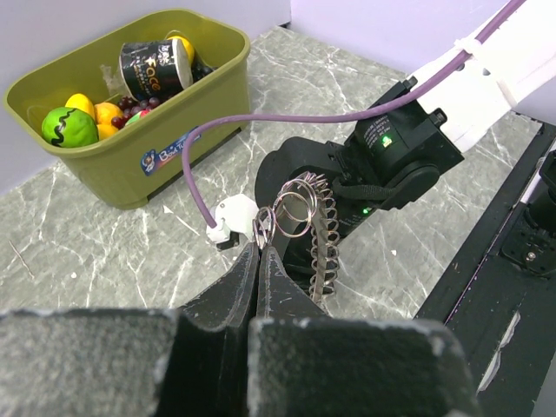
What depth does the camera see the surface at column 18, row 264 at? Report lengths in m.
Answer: 0.555 m
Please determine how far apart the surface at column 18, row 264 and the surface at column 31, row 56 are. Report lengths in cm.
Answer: 35.6 cm
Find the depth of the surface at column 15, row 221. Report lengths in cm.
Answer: 60.8 cm
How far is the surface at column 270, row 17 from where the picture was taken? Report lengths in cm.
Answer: 92.4 cm
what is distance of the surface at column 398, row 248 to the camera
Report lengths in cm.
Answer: 52.0 cm
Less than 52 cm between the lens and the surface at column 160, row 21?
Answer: no
